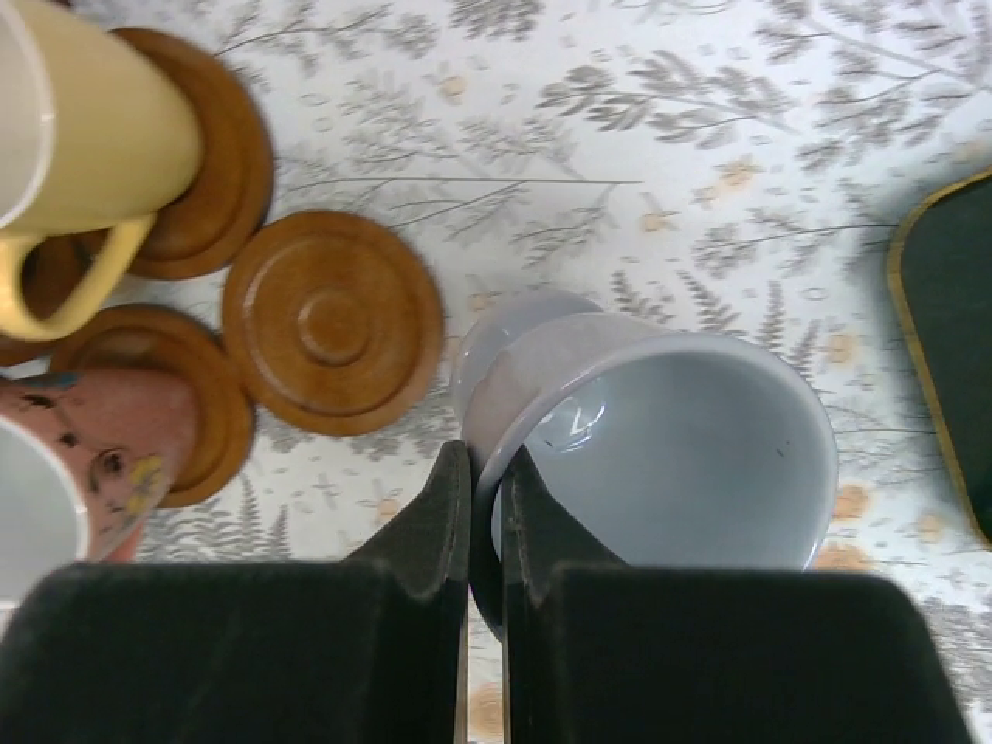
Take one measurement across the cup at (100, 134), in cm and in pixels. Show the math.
Physical size: about 9.9 cm
Edges: (100, 30), (100, 306)
Size in pixels = 306 - 30 = 276 px
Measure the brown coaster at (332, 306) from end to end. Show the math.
Physical size: about 10.7 cm
Edges: (333, 213), (333, 434)
Size in pixels = 434 - 213 = 221 px
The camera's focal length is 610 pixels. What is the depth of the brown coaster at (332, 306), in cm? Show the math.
Distance = focal length * physical size / size in pixels = 610 * 10.7 / 221 = 29.5 cm
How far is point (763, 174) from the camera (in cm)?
26.8
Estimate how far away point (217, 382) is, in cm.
30.3
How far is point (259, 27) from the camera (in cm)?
26.7
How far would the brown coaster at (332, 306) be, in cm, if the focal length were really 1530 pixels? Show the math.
Distance = focal length * physical size / size in pixels = 1530 * 10.7 / 221 = 74.1 cm
